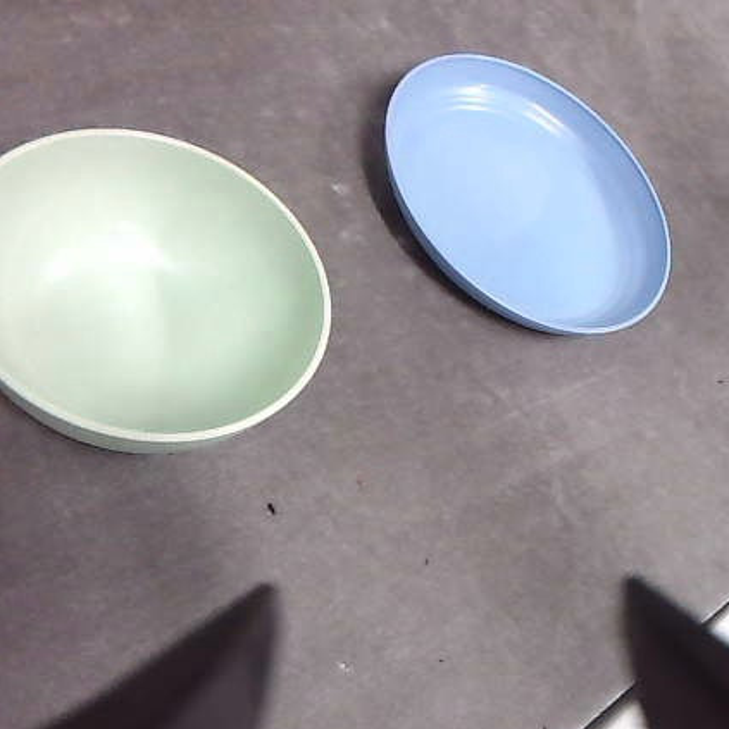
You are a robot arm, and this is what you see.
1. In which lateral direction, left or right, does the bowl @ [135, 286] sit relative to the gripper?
left
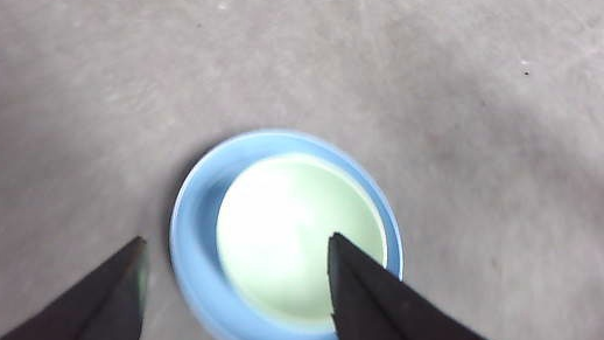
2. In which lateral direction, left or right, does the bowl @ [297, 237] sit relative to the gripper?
right
